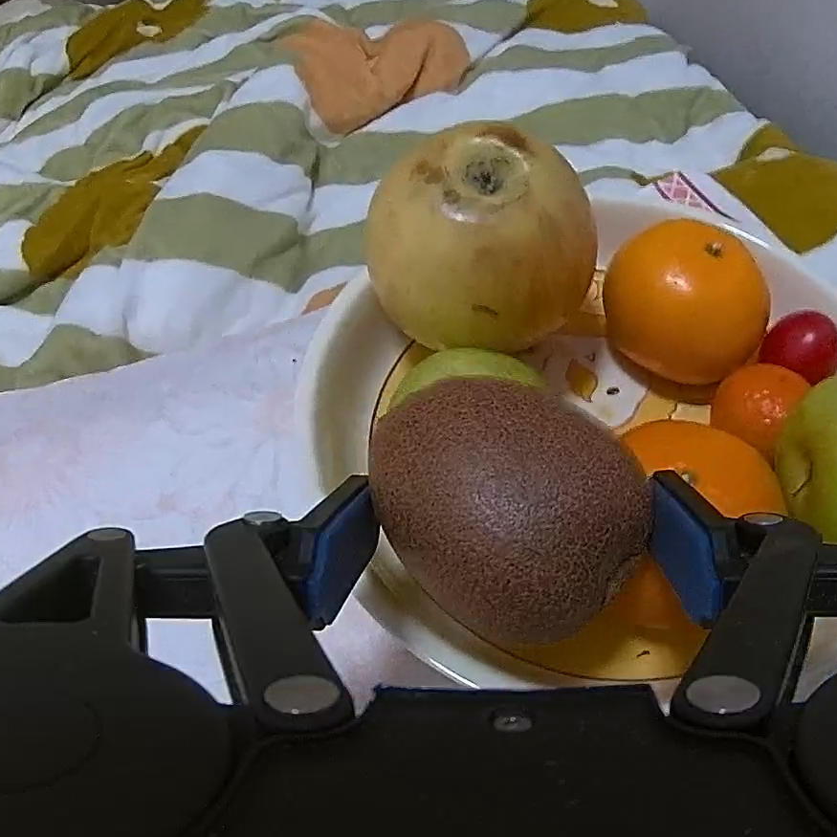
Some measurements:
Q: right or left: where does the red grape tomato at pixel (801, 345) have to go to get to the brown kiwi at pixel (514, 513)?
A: left
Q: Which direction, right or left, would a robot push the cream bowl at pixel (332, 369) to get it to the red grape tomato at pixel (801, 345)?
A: right
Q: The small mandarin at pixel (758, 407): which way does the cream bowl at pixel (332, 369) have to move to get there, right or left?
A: right
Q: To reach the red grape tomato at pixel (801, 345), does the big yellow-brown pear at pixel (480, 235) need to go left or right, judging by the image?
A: right
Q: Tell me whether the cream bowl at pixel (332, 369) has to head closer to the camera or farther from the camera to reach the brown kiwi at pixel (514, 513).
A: closer
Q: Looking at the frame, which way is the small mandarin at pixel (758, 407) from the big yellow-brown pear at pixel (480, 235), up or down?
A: down
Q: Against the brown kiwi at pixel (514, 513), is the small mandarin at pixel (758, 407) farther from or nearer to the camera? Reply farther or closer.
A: farther
